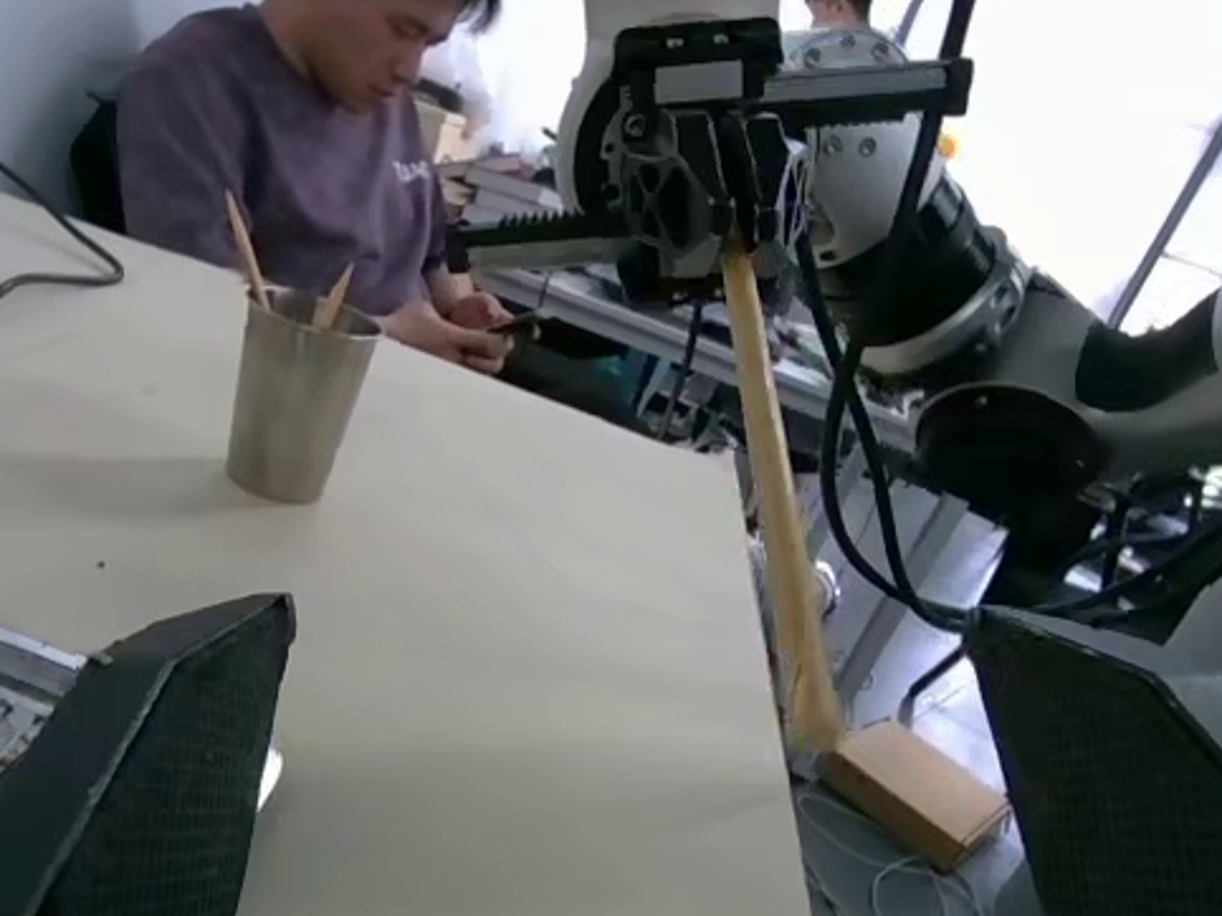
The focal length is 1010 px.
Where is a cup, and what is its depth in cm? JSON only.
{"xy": [299, 380], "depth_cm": 44.0}
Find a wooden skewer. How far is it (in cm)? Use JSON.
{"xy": [772, 479], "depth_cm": 18.2}
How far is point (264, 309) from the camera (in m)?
0.433
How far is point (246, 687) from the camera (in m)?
0.089
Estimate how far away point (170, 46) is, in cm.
103.1
